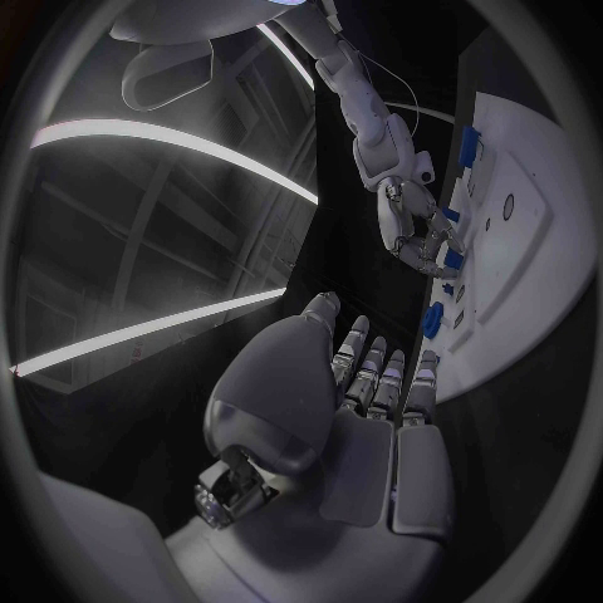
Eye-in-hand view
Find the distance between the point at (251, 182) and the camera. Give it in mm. 2270
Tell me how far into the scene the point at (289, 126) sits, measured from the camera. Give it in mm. 2414
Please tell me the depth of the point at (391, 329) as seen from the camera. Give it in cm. 118.6
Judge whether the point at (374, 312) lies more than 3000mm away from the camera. no
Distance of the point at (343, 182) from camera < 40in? no
